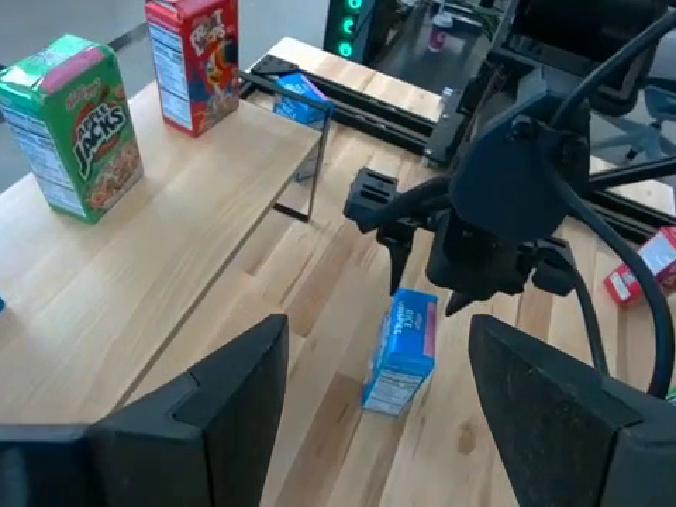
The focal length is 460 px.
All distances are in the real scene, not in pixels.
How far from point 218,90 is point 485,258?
1.052 feet

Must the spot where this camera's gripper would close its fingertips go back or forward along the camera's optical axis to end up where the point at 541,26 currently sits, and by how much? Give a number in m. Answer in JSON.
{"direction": "forward", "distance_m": 0.138}

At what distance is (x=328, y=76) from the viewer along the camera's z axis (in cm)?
82.8

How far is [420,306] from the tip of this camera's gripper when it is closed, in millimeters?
307

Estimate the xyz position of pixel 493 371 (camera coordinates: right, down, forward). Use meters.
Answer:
(0.032, 0.024, 0.092)

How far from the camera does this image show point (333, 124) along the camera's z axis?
2.489 feet

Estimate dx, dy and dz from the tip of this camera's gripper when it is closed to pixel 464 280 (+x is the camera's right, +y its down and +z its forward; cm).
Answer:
(6.9, -0.3, 18.1)

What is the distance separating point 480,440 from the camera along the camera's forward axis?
472mm

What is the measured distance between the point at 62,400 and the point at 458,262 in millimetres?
270

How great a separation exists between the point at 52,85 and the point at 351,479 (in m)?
0.40

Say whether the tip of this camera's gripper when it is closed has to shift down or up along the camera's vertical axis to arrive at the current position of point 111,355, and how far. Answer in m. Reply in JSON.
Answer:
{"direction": "down", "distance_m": 0.051}

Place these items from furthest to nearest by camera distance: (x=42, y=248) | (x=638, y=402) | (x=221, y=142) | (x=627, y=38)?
(x=221, y=142) → (x=42, y=248) → (x=627, y=38) → (x=638, y=402)

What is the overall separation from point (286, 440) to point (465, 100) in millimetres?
513

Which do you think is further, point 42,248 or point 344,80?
point 344,80

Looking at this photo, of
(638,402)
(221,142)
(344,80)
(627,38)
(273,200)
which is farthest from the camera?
(344,80)

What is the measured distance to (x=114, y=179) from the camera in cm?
38.5

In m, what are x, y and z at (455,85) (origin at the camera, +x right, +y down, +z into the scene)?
(0.572, -0.817, 2.205)

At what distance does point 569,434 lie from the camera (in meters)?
0.07

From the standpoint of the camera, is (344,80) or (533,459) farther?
(344,80)

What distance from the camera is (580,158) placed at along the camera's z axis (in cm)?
20.7

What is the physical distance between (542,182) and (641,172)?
0.52 m

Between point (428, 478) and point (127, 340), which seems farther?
point (428, 478)

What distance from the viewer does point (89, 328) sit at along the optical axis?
32.8 centimetres

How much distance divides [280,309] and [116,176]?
0.23m

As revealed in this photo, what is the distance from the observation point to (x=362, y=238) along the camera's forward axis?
0.61 metres

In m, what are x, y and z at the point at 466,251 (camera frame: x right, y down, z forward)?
(0.080, -0.001, 0.281)

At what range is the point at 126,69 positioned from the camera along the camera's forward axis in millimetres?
2140
